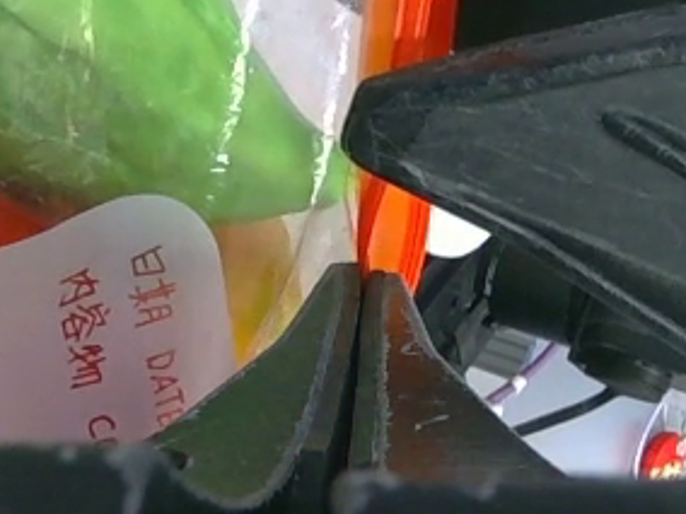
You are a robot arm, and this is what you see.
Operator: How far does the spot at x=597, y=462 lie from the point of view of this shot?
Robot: 33.9 inches
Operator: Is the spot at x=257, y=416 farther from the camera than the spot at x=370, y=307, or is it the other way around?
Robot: the spot at x=370, y=307
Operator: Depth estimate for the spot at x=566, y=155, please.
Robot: 5.0 inches
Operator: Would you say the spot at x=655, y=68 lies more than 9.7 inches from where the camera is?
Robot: no
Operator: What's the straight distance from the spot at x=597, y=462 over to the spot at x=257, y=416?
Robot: 32.5 inches
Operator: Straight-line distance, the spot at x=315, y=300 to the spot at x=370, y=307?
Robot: 0.3 inches
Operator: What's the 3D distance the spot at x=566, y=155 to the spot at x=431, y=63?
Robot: 0.9 inches
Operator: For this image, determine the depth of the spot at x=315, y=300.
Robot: 5.1 inches
